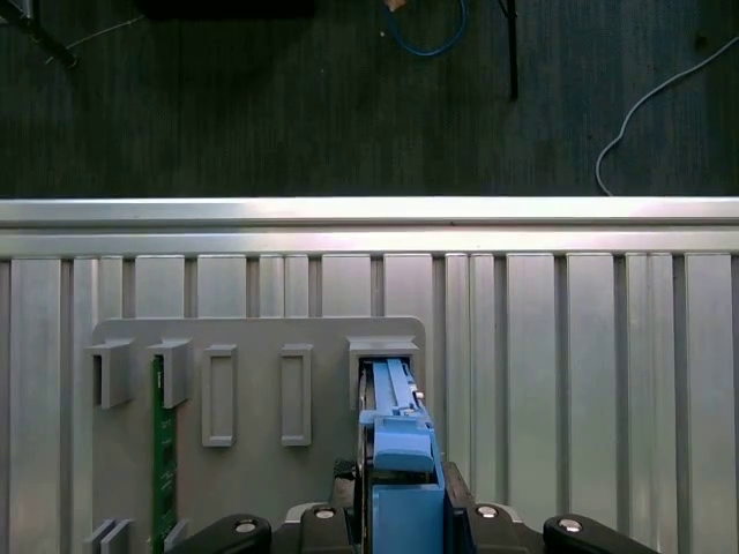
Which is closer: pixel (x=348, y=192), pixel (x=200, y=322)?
pixel (x=200, y=322)
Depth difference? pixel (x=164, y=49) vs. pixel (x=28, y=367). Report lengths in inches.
32.3 inches
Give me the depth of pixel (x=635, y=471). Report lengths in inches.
11.5 inches
